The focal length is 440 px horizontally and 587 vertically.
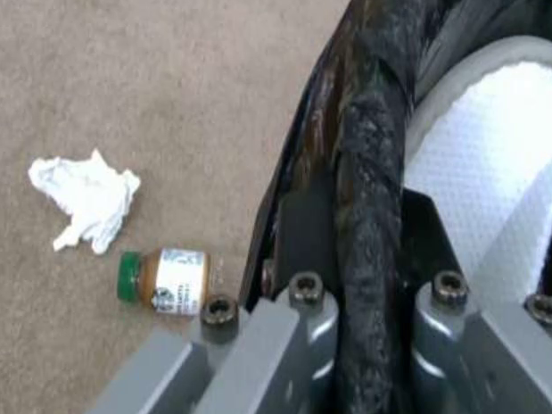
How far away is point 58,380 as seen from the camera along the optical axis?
438 mm

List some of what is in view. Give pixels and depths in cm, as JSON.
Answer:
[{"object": "white tissue", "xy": [87, 202], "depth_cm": 51.1}, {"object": "small green-capped bottle", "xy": [163, 282], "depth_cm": 46.1}]

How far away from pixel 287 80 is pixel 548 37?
576 millimetres

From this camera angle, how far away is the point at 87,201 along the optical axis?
51.2 centimetres

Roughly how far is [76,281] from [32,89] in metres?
0.235

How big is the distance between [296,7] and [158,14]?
257mm

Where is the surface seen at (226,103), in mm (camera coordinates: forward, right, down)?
(664, -75, -118)

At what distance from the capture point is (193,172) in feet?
1.934

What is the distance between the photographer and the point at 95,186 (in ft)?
1.717

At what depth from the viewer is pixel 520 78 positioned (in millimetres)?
162

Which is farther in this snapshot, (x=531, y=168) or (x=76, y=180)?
(x=76, y=180)

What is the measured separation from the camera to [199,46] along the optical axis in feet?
2.331

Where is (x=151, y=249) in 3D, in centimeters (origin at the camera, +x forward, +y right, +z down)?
(52.4, -14.5, 3.6)

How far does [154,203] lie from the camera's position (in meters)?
0.555

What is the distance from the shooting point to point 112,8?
710 mm

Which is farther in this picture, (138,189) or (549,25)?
(138,189)

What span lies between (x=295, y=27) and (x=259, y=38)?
0.273 ft

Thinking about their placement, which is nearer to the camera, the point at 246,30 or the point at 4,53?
the point at 4,53
